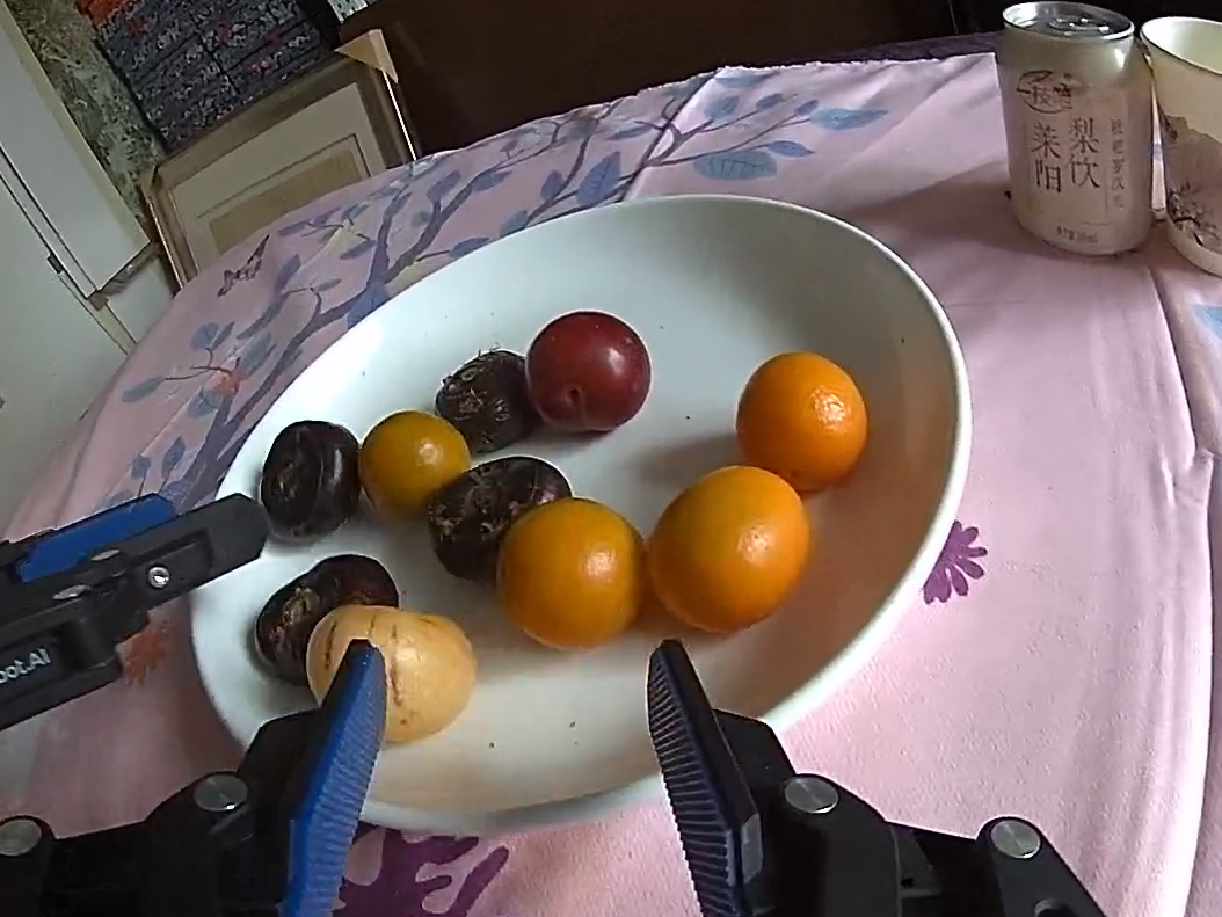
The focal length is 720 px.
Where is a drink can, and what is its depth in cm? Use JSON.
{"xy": [1059, 182], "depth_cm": 18.9}
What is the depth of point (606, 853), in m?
0.15
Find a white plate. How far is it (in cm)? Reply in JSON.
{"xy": [724, 282], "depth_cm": 26.0}
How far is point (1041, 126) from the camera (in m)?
0.18
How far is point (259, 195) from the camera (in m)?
1.22
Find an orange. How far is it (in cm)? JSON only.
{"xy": [730, 544], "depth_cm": 15.1}
